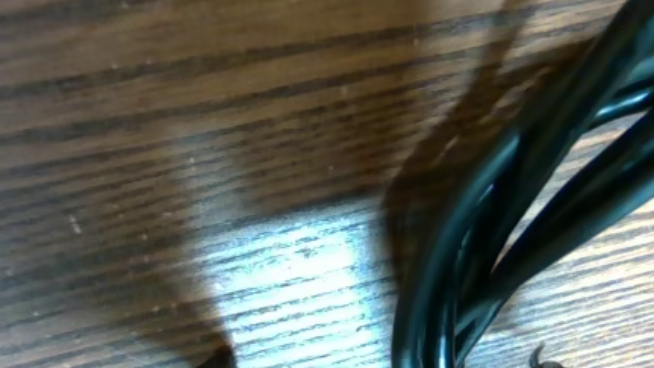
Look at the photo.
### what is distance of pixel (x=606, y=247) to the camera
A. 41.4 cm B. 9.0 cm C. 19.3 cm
B. 9.0 cm

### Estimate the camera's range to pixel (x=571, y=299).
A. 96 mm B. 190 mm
A. 96 mm

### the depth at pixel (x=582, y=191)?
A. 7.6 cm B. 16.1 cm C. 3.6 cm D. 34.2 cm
A. 7.6 cm

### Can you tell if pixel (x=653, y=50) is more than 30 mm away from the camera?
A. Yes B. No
A. Yes

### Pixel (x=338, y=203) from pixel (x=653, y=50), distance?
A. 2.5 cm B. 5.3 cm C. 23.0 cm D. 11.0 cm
B. 5.3 cm

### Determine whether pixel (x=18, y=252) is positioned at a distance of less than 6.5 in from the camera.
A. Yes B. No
A. Yes

